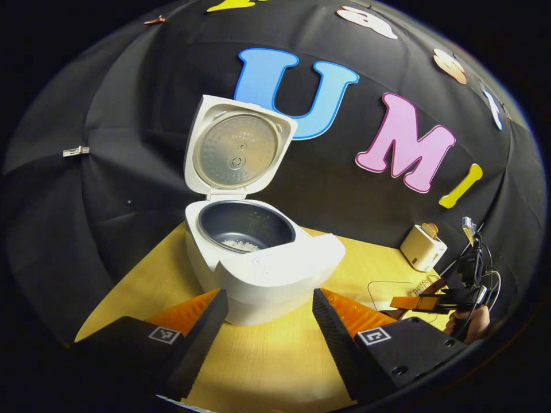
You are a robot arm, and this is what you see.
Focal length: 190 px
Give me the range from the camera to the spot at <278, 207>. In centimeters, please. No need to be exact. approximately 66 centimeters
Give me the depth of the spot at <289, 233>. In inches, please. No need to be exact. approximately 16 inches
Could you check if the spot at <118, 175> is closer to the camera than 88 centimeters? yes
